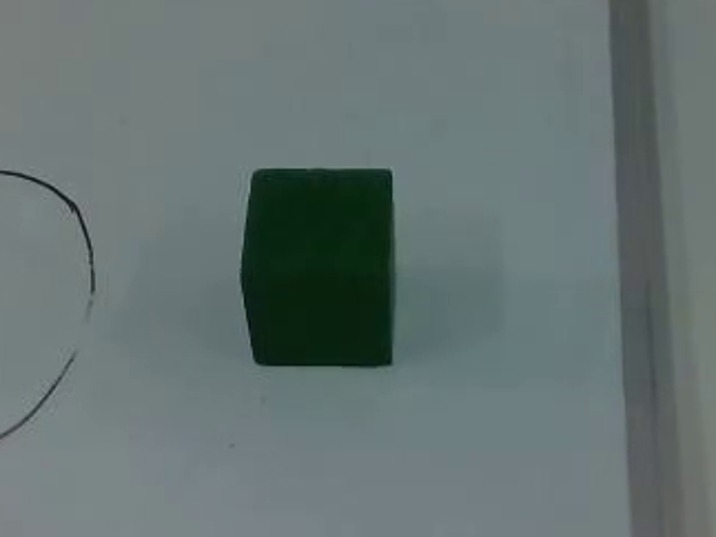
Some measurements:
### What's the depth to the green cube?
42.8 cm

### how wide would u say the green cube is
4.8 cm

